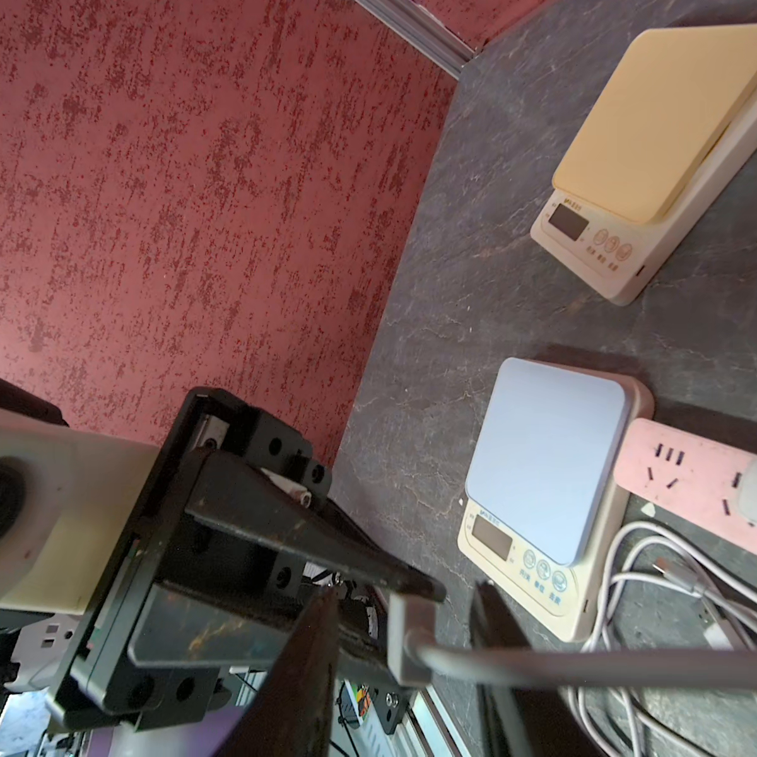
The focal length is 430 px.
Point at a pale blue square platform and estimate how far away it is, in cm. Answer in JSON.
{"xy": [554, 424], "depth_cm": 32.4}
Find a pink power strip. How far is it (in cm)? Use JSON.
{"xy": [680, 469], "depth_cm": 24.8}
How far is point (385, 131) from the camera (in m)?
0.71
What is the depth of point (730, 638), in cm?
22.1
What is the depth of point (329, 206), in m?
0.70
